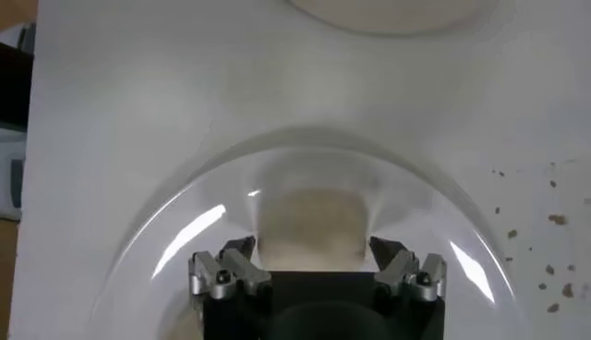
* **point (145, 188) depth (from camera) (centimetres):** 25.4
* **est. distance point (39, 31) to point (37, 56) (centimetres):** 2.4
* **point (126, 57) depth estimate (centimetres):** 26.9
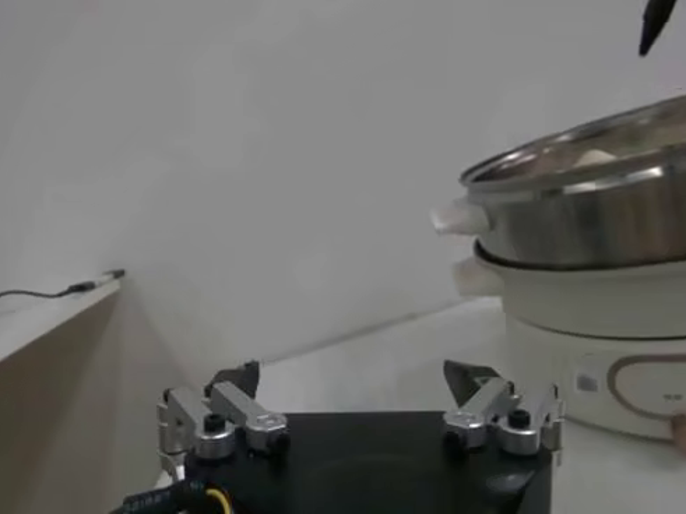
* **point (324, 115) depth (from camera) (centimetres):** 69.0
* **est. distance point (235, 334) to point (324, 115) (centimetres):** 38.0
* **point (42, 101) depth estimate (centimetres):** 67.9
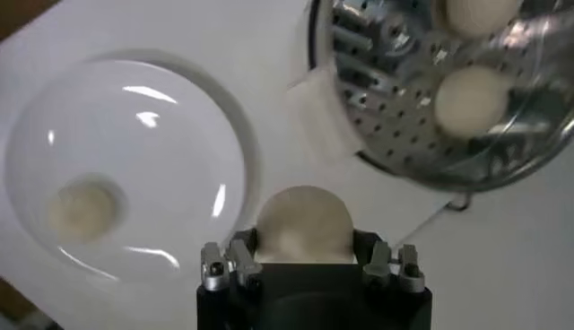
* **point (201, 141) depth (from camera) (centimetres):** 43.9
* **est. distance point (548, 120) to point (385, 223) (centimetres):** 28.3
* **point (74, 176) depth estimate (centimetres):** 42.4
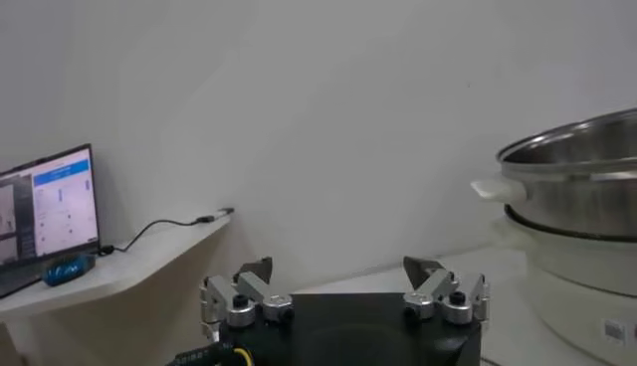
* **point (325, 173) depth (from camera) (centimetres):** 71.9
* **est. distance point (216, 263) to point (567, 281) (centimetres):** 68.6
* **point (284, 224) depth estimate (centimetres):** 75.4
